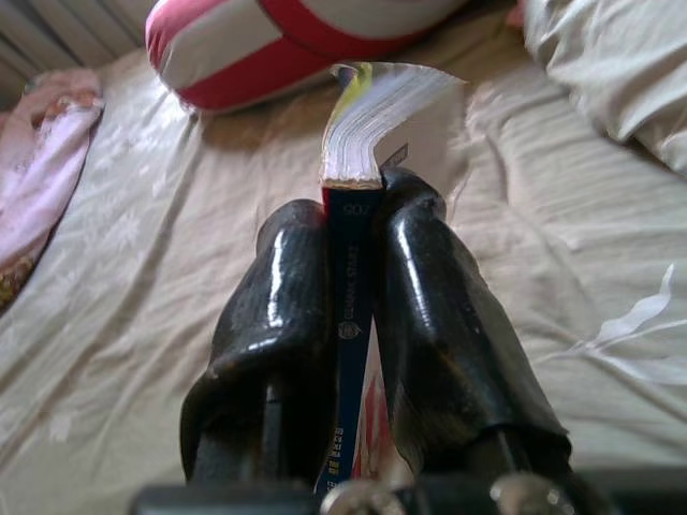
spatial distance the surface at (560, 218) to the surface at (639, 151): 9.0 centimetres
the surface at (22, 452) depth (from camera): 43.0 centimetres
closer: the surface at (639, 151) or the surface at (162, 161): the surface at (639, 151)
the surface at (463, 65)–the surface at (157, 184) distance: 49.9 centimetres
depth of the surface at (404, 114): 9.1 centimetres
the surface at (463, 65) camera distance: 55.1 centimetres
